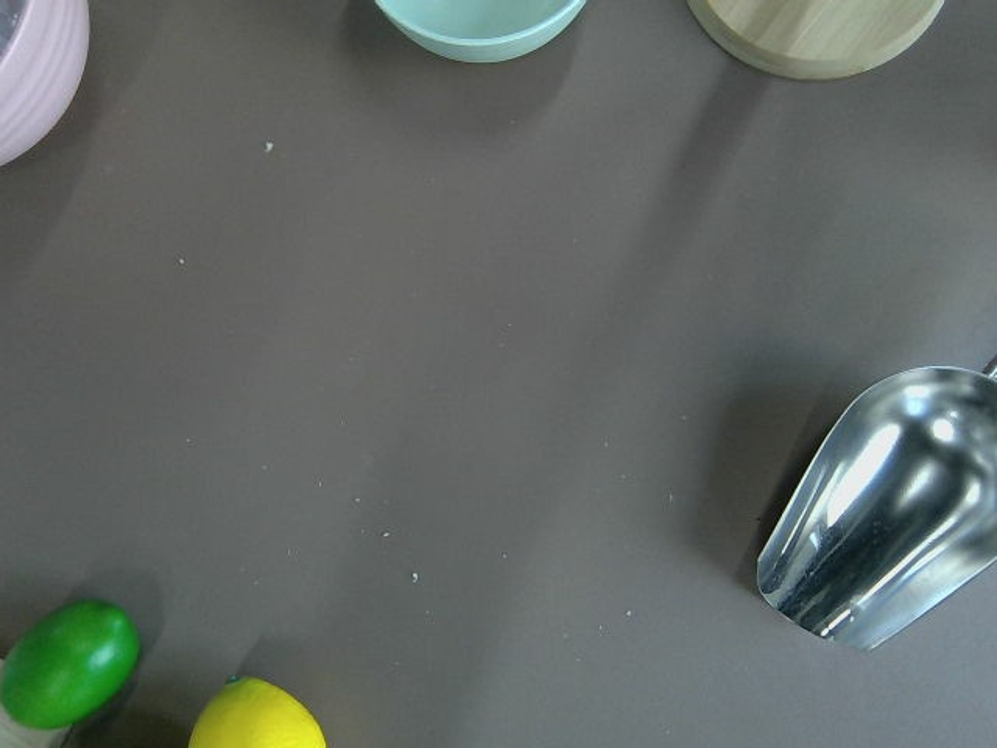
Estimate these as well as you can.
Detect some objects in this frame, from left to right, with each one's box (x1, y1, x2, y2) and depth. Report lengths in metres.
1. pink bowl: [0, 0, 89, 165], 0.352 m
2. green lime: [0, 600, 139, 729], 0.353 m
3. metal scoop: [757, 358, 997, 650], 0.357 m

